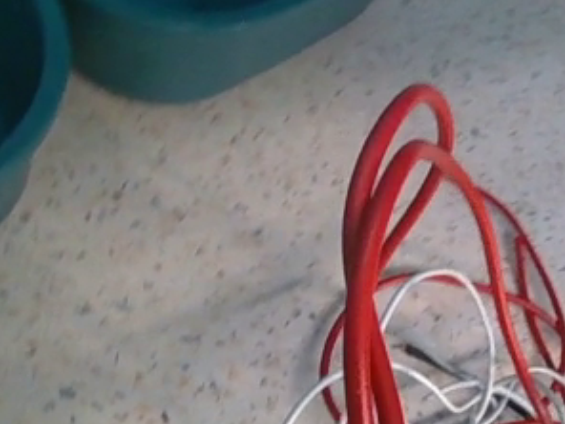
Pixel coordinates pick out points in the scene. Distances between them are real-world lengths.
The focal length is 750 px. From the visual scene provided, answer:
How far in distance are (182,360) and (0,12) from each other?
11.3 centimetres

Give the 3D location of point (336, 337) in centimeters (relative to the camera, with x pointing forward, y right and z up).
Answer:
(25.4, 1.9, -4.3)

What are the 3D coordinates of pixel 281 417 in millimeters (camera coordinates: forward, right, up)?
(239, 0, -67)

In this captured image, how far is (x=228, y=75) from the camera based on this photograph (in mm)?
260

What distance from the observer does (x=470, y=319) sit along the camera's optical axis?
27.2cm

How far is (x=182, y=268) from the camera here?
0.828 ft

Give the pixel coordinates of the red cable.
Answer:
[376, 281]

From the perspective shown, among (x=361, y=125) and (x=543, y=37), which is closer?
(x=361, y=125)

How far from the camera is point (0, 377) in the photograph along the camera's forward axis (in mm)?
224

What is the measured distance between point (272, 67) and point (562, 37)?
0.515 ft

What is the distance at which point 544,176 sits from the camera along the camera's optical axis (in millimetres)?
311

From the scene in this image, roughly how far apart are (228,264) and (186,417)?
53mm

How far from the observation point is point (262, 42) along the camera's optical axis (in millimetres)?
244

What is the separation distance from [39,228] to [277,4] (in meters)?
0.102

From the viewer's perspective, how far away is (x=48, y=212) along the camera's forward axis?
0.817 ft

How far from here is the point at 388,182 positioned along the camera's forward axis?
3.88 inches

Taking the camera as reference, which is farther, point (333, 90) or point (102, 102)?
point (333, 90)

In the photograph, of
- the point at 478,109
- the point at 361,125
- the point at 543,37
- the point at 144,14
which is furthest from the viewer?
the point at 543,37
